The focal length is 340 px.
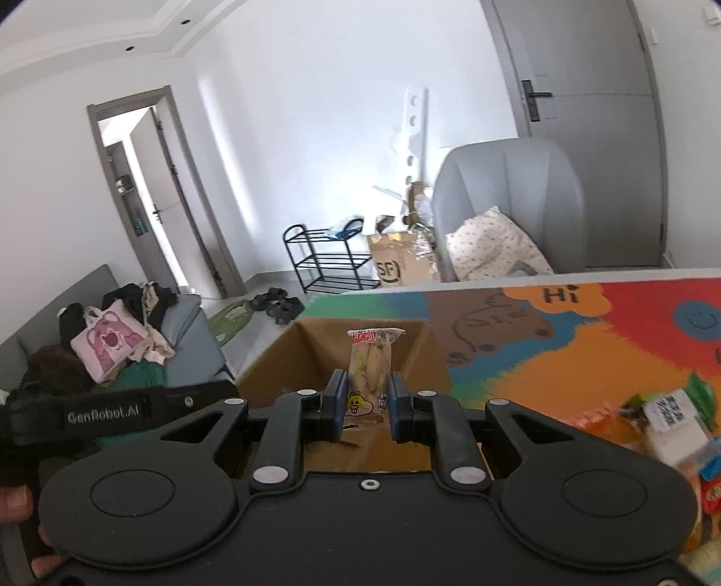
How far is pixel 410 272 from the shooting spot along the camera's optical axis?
1919 mm

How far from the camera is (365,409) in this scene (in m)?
0.121

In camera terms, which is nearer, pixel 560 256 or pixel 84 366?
pixel 560 256

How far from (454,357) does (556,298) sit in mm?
182

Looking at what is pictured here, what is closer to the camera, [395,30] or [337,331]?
[337,331]

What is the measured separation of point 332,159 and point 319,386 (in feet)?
6.547

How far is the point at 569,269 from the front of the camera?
0.847 m

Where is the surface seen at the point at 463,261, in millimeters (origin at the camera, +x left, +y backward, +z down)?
(-265, -929, -102)

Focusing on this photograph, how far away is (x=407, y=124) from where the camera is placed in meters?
1.719

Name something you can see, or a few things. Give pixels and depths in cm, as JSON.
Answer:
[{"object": "box", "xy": [311, 347], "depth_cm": 37.1}, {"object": "upright chicken-feet snack packet", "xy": [372, 368], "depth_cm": 13.4}]

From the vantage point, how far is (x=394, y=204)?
1.816 m

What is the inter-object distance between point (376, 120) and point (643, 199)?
1.649 meters

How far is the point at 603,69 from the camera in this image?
1.115m

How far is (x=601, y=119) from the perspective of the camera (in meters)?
1.275

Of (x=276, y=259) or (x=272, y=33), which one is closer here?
(x=272, y=33)

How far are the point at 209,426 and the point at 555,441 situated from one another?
8.8 cm

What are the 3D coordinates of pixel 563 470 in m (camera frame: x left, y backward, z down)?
(-0.038, -0.052, 0.034)

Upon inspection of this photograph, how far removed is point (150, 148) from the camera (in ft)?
7.845
